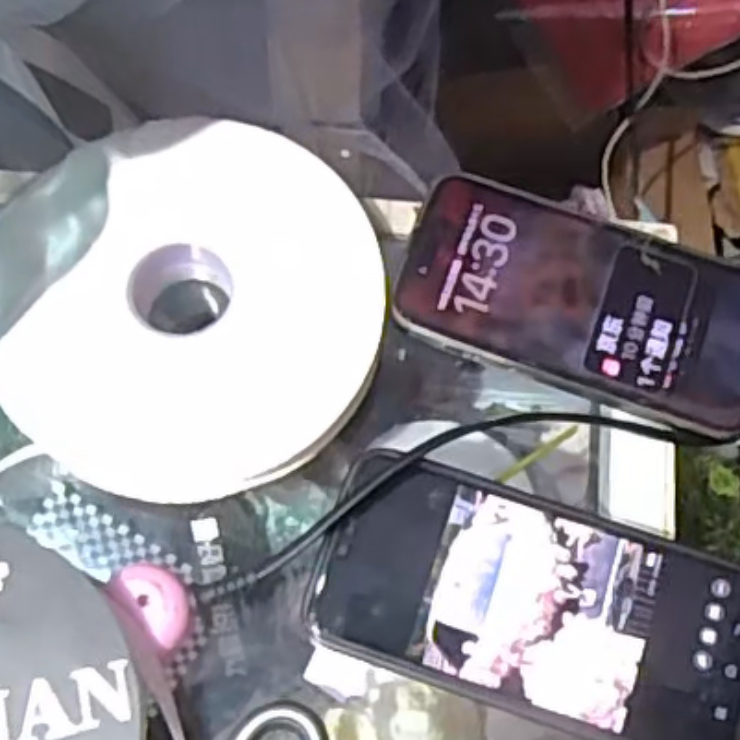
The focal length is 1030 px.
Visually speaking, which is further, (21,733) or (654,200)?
(654,200)

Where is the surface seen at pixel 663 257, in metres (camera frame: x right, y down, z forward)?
(0.117, -0.045, 0.417)

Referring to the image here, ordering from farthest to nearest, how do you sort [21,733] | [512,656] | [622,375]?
[622,375]
[512,656]
[21,733]

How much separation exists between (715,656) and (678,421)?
0.089m

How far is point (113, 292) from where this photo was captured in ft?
1.279

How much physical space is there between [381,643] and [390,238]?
0.167m

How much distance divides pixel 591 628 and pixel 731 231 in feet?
2.767

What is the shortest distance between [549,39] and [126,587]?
1.816 ft

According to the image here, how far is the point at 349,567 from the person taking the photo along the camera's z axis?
371mm

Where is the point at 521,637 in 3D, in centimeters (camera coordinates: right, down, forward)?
(5.4, 9.5, 36.3)

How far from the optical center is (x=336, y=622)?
0.364 m

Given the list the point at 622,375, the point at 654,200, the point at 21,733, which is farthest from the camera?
the point at 654,200

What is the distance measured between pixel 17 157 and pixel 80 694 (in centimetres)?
26.5

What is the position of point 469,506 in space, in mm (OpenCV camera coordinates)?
(37, 50, 377)

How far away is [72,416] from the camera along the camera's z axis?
1.233 feet

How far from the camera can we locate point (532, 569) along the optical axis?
37.0cm

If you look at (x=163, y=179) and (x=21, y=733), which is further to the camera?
(x=163, y=179)

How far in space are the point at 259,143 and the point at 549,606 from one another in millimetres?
211

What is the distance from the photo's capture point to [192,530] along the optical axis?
42.3 cm

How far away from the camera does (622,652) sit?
36.0cm

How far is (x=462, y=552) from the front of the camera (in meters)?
0.372

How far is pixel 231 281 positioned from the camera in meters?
0.397

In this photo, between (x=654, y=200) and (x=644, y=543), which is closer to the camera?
(x=644, y=543)
